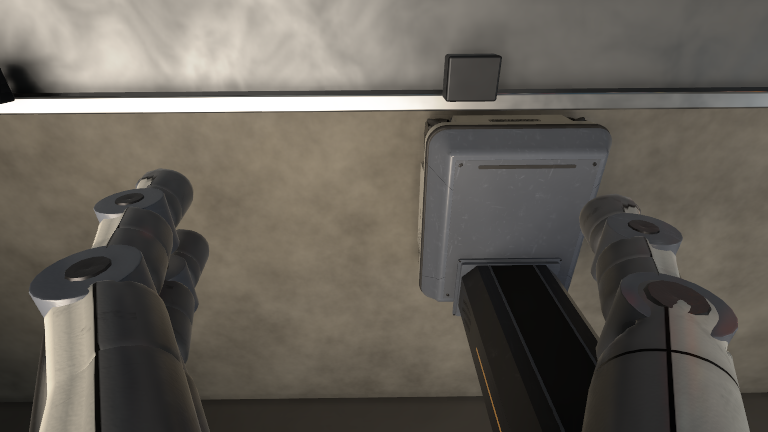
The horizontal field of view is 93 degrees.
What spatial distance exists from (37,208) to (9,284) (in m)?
0.410

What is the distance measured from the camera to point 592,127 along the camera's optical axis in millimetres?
941

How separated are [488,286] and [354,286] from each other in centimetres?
61.1

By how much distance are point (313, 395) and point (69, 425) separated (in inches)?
74.28

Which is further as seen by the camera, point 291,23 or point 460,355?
point 460,355

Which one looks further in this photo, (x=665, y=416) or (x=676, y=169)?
(x=676, y=169)

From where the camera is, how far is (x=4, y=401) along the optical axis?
1.716 meters

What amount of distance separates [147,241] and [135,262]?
0.56 inches

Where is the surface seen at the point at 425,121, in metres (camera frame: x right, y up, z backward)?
(0.127, 0.288, -1.111)

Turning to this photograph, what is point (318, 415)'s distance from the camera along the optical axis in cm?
165.0

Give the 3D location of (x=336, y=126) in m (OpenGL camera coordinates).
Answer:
(-0.146, 0.274, -1.116)

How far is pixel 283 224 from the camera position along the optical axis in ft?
4.191

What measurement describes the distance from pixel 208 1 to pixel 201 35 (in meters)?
0.024

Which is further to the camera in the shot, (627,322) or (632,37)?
(632,37)

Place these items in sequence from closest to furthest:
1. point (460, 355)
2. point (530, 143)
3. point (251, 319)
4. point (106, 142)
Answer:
point (530, 143) → point (106, 142) → point (251, 319) → point (460, 355)

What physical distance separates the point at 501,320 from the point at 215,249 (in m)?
1.015

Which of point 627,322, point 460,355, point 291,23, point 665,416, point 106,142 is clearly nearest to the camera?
point 665,416

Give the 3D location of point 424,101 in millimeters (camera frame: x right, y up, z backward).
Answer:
(30, 85, -271)

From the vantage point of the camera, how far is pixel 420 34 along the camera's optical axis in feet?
0.880

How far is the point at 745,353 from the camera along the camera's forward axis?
160.9 centimetres

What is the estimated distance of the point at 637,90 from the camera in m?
0.276

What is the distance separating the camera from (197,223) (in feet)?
4.174

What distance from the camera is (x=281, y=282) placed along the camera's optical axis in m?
1.398
